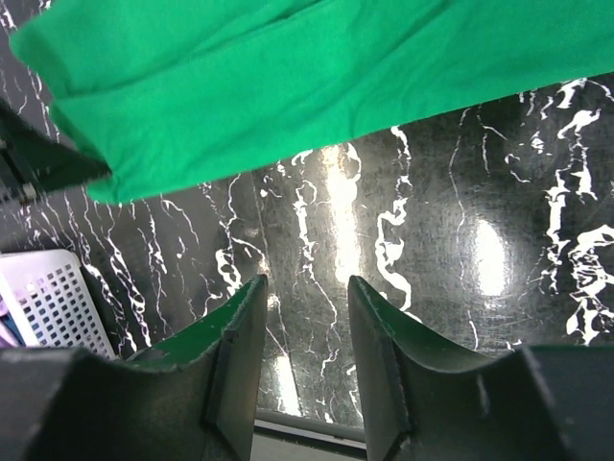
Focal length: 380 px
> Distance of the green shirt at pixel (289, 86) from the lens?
Close to 0.29 m.
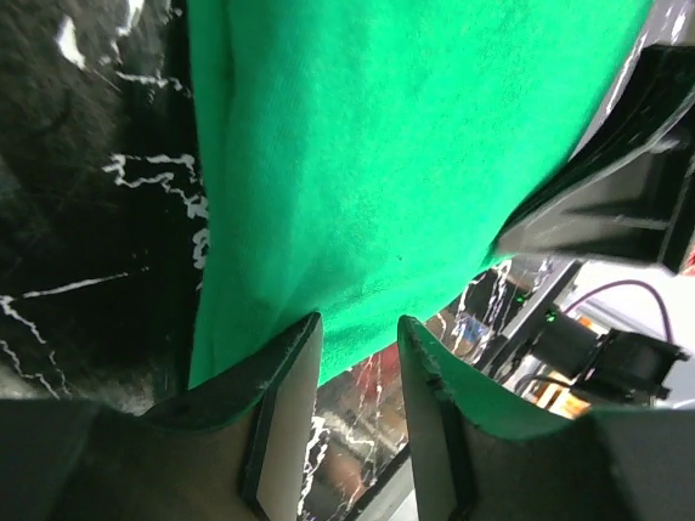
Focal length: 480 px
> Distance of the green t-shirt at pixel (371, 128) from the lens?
Close to 0.13 m.
